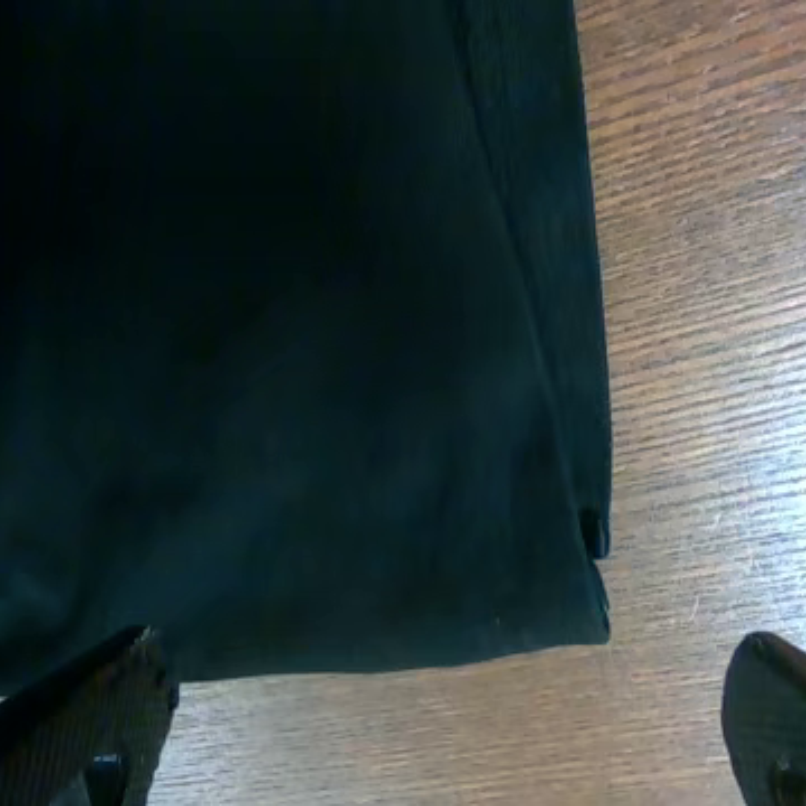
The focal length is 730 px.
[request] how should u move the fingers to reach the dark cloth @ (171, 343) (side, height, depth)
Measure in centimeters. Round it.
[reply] The move is 6 cm to the left, 2 cm up and 8 cm forward.
